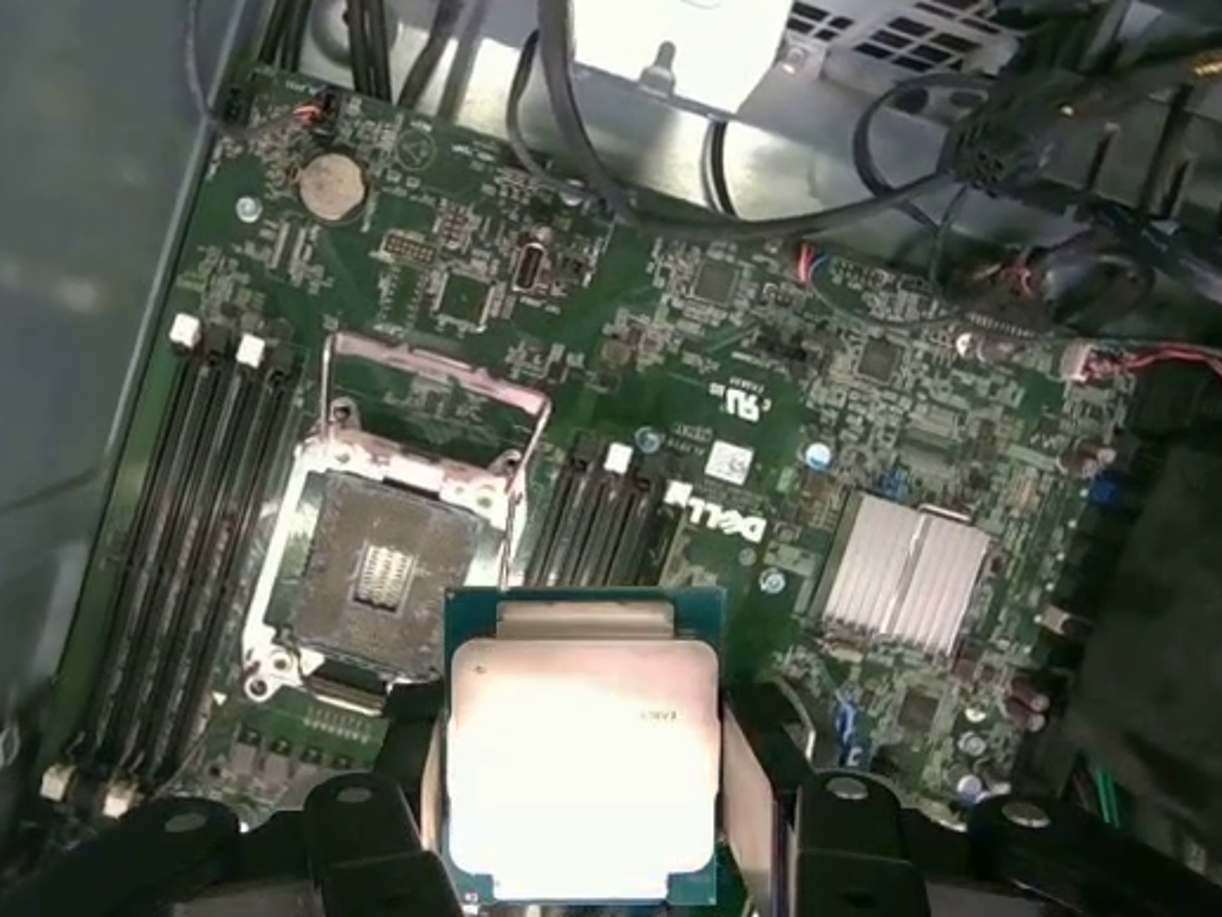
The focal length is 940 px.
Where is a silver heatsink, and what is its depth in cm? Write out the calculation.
Location: (908, 568)
Opposite edges: (842, 557), (971, 594)
Size in pixels = sqrt((971 - 842)^2 + (594 - 557)^2) = 134 px
Physical size ≈ 4.4 cm
Distance from the camera = focal length * physical size / size in pixels = 940 * 4.4 / 134 = 30.9 cm
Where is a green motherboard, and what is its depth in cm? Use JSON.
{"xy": [736, 421], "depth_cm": 30.4}
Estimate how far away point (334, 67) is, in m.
0.309
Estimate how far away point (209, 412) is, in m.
0.297
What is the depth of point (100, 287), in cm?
25.0
